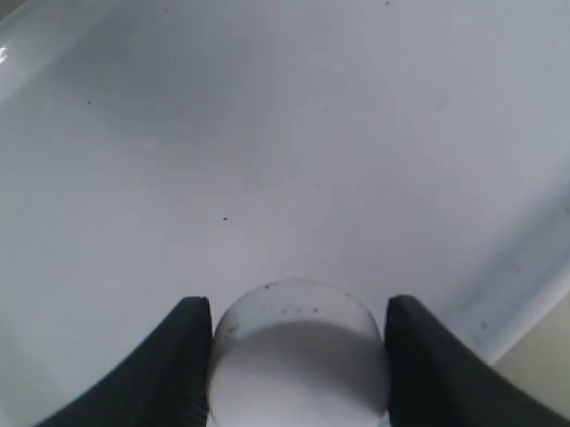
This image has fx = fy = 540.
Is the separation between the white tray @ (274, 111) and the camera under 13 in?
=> yes
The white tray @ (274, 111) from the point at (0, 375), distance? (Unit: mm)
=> 122 mm
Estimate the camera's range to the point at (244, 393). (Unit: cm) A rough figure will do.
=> 8 cm
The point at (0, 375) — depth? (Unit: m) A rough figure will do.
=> 0.18 m
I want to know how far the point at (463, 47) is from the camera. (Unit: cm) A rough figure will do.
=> 18 cm
